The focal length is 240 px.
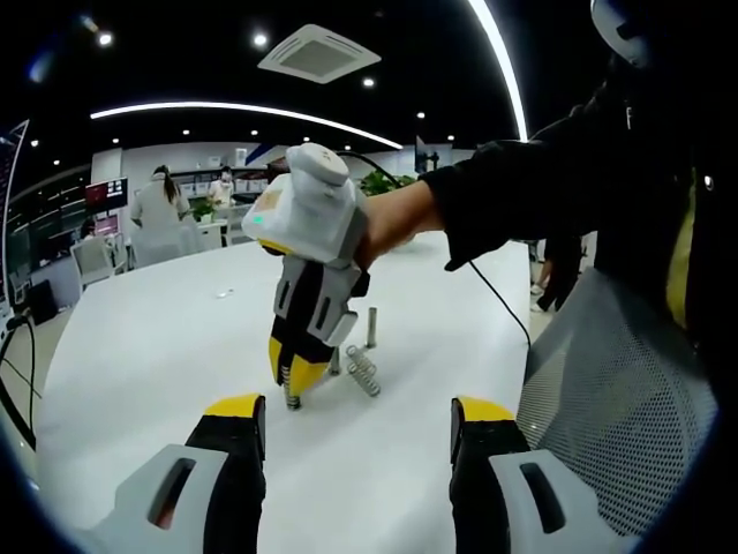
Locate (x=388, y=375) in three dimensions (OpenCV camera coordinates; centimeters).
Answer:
(2.9, 10.7, 28.3)

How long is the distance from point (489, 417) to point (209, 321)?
44.7cm

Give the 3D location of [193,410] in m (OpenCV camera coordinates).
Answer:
(-0.186, 0.134, 0.193)

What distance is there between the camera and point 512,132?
3.502 meters

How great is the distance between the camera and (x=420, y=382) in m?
0.271

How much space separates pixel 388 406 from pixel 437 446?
0.070m

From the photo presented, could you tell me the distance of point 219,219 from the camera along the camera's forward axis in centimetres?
291.0

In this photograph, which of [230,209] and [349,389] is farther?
[230,209]

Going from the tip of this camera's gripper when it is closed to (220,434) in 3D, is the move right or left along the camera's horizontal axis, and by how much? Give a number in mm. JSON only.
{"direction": "left", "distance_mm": 50}

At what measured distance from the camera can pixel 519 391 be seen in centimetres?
23.8

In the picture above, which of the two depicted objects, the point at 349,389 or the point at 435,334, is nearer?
the point at 349,389

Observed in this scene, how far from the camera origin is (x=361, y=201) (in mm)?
178

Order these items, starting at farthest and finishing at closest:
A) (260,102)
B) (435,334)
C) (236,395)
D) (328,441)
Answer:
(260,102) → (435,334) → (236,395) → (328,441)

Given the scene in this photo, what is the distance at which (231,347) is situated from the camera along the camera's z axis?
314 mm

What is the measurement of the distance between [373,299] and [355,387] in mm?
259

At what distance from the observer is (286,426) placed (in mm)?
201

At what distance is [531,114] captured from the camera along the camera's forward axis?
2.568m

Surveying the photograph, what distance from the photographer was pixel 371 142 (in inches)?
215.75

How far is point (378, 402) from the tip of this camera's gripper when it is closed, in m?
0.142

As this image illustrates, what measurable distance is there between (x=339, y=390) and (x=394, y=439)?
0.285 feet

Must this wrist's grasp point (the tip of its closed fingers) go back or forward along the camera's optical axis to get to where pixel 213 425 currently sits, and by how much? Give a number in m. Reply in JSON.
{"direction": "back", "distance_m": 0.053}

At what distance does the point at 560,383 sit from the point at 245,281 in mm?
681

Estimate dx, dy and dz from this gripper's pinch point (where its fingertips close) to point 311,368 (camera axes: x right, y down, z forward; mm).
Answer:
(-47, 9, 77)

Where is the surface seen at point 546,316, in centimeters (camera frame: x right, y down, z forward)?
(189.9, 30.7, 201.5)

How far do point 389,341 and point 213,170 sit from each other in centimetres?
540.9

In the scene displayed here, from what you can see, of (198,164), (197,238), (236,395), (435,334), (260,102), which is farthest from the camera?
(198,164)

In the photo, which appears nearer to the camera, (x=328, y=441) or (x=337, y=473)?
(x=337, y=473)
